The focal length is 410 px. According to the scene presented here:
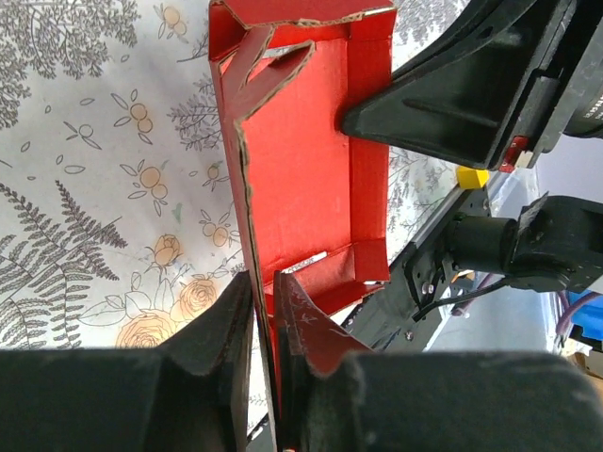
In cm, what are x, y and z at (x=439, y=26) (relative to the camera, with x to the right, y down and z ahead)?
(14.9, -21.6, 44.9)

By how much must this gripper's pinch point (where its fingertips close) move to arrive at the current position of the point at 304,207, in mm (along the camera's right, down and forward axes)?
(14, -31, 79)

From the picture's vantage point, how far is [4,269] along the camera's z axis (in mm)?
179

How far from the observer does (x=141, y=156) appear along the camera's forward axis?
22.3cm

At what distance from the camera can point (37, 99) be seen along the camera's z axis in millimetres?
184

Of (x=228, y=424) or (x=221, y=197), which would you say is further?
(x=221, y=197)

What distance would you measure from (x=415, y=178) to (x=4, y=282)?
37.3 centimetres

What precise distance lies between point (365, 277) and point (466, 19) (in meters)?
0.156

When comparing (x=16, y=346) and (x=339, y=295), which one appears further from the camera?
(x=339, y=295)

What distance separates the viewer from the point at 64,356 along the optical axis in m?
0.032

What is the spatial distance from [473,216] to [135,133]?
0.385 meters

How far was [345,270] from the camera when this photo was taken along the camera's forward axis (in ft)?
0.854

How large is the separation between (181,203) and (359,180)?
108 mm

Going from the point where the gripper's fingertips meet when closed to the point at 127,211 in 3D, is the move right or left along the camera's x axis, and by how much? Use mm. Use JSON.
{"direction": "left", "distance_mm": 84}

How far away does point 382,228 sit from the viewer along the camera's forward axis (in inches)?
10.02

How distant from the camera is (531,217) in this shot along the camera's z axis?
0.411 meters

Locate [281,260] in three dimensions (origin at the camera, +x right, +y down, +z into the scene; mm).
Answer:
(-12, 19, 226)

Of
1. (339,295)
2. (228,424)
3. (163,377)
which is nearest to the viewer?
(163,377)

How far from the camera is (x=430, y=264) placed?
448 mm

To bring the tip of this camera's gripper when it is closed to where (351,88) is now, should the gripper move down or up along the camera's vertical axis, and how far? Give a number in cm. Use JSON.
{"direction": "up", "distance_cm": 9.4}

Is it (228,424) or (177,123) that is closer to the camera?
(228,424)

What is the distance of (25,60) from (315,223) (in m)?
0.166

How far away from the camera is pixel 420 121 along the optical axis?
0.220 m

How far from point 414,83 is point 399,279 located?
250 mm

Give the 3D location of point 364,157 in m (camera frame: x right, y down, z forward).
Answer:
(0.036, -0.039, 0.238)

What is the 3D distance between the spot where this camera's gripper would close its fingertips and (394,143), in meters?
0.117

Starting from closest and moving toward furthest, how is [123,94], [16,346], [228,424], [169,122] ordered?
[228,424]
[16,346]
[123,94]
[169,122]
